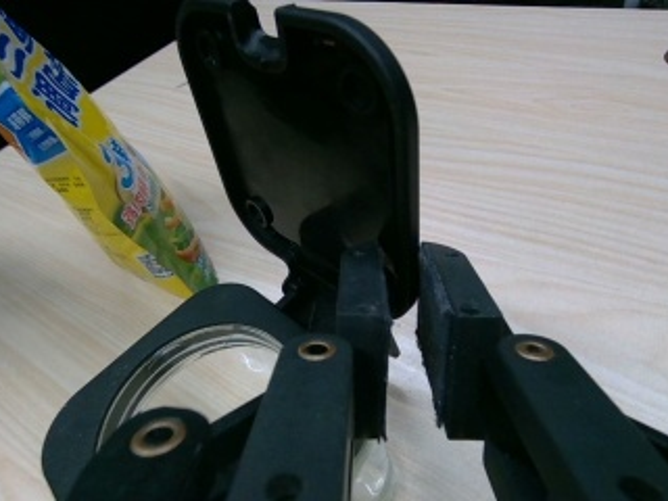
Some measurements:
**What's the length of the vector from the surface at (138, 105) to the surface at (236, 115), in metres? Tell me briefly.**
I get 0.393 metres.

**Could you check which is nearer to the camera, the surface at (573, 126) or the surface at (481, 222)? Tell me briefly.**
The surface at (481, 222), I think.

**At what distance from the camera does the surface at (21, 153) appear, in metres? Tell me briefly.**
0.194 metres.

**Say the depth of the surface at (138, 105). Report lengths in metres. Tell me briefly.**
I'd say 0.458 metres.

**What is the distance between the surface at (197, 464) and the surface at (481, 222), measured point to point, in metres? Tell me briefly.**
roughly 0.229 metres

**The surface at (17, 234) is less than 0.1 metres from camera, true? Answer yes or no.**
no

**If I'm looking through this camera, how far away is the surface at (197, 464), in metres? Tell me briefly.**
Close to 0.054 metres.

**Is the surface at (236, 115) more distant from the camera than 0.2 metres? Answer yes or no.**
no

